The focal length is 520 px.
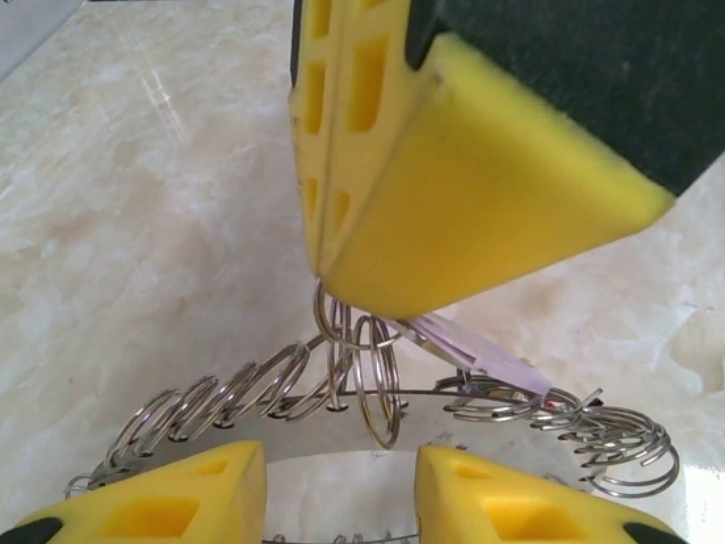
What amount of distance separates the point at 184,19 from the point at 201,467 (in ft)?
1.938

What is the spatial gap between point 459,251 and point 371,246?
1.1cm

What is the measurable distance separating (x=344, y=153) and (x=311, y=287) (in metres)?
0.252

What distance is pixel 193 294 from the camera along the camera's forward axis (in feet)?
1.057

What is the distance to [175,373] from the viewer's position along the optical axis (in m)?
0.289

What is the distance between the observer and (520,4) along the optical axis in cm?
4.6

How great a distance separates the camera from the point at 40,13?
23.53 inches

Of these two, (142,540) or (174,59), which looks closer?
(142,540)

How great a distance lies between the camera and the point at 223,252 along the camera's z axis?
0.340 metres

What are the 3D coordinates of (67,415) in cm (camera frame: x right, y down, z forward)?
(-16.7, 8.1, 28.1)

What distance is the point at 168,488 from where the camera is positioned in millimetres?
72

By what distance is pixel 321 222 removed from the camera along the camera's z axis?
7.2 centimetres

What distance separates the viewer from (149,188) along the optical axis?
391 millimetres

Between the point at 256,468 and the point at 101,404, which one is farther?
the point at 101,404

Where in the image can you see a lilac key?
(483, 352)

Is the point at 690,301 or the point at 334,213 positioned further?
the point at 690,301

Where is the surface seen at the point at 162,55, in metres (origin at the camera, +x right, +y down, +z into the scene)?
(-0.202, -0.218, 0.511)

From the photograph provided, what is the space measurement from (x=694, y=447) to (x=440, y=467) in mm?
210
